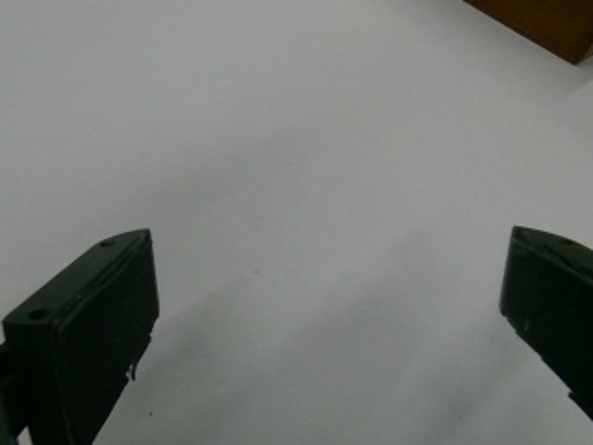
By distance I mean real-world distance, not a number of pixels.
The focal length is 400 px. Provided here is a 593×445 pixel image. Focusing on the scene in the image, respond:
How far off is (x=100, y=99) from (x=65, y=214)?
58mm

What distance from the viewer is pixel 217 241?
5.13 inches

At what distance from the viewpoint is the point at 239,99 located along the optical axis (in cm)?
16.8

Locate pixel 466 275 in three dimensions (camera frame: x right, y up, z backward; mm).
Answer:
(54, -17, -129)

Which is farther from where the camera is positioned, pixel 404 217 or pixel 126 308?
pixel 404 217

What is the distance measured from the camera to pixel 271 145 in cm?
15.5

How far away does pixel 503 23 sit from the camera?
210mm

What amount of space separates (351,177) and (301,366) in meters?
0.070

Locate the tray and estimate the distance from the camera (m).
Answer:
(582, 25), 0.184 m

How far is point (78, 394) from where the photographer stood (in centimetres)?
6.1

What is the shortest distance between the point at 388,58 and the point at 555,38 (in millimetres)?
82

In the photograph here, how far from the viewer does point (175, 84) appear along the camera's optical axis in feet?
0.561

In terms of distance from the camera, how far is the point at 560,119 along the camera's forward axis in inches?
6.80

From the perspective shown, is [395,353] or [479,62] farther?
[479,62]

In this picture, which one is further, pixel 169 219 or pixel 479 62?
pixel 479 62

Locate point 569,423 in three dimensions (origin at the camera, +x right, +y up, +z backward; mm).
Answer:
(72, -53, -107)

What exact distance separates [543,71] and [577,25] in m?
0.023

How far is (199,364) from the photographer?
10.9 cm
